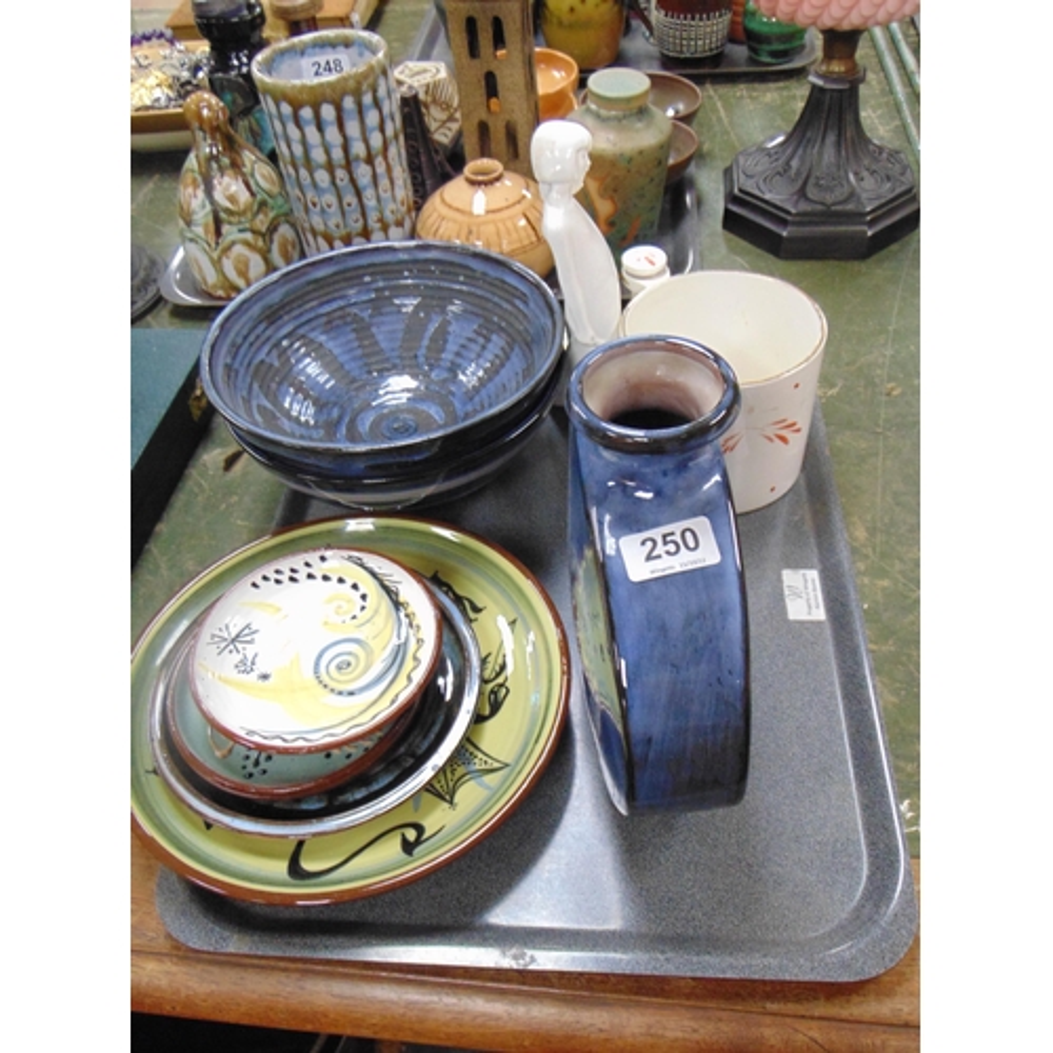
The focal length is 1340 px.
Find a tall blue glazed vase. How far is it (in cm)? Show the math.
Location: (660, 575)
Endpoints: (643, 340), (677, 807)
Apparent size = sqrt((677 - 643)^2 + (807 - 340)^2) = 468 px
Physical size: about 20.1 cm
Depth = focal length * physical size / apparent size = 1340 * 20.1 / 468 = 57.6 cm
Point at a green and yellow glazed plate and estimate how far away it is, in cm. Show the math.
Location: (447, 795)
Endpoints: (161, 858), (557, 613)
Apparent size = sqrt((557 - 161)^2 + (858 - 613)^2) = 466 px
Physical size: about 22.8 cm
Depth = focal length * physical size / apparent size = 1340 * 22.8 / 466 = 65.6 cm
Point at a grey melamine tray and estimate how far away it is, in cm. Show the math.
Location: (656, 870)
Endpoints: (194, 946), (877, 706)
Apparent size = sqrt((877 - 194)^2 + (946 - 706)^2) = 724 px
Physical size: about 35.5 cm
Depth = focal length * physical size / apparent size = 1340 * 35.5 / 724 = 65.7 cm
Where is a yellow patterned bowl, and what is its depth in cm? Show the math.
Location: (314, 651)
Endpoints: (194, 696), (436, 607)
Apparent size = sqrt((436 - 194)^2 + (696 - 607)^2) = 258 px
Physical size: about 12.6 cm
Depth = focal length * physical size / apparent size = 1340 * 12.6 / 258 = 65.4 cm
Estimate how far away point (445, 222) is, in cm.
91.9
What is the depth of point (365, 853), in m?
0.63
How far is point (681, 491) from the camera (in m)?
0.57
